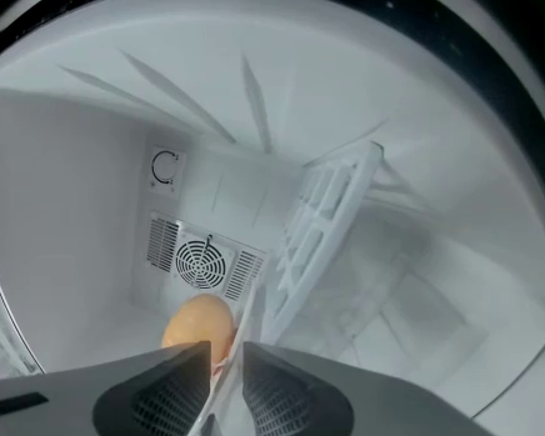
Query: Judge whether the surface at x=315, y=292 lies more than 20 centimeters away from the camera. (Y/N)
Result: Y
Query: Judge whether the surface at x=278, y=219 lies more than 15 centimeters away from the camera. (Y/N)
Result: Y
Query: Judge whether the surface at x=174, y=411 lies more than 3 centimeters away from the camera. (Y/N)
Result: Y
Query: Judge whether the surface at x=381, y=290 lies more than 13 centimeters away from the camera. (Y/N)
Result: Y
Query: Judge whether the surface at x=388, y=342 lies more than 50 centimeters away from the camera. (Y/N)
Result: N
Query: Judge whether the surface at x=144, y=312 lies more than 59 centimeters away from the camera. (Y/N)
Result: N
